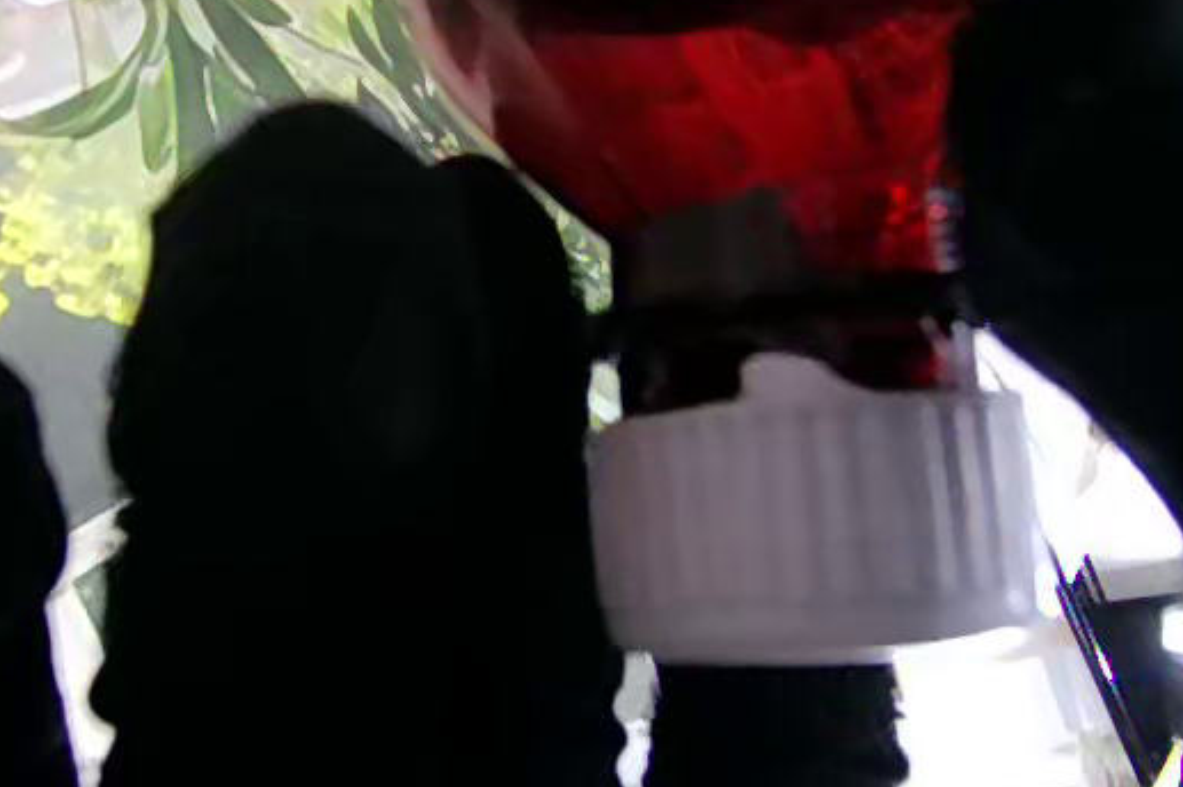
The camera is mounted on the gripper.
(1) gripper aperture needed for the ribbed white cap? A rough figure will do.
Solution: 20 mm.
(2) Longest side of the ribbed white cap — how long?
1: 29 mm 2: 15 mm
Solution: 1
